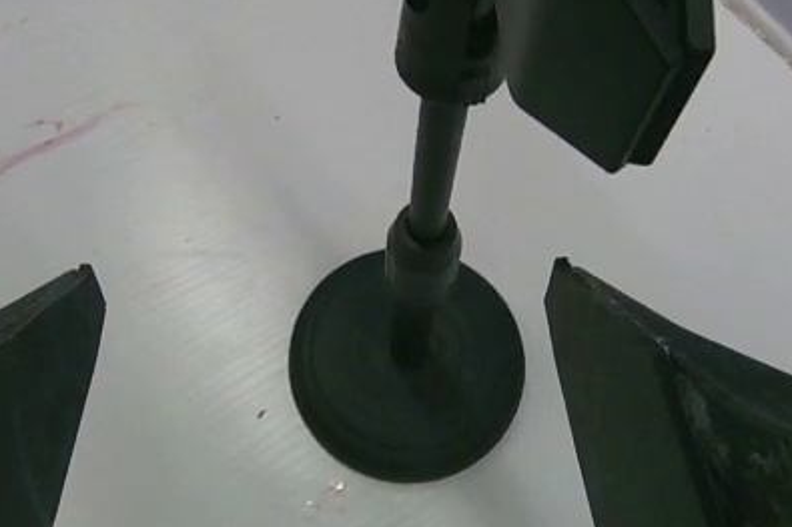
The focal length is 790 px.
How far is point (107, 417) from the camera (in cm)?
36.2
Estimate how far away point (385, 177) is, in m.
0.423
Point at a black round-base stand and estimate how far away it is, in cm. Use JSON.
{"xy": [400, 421], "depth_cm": 34.7}
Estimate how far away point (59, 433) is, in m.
0.128
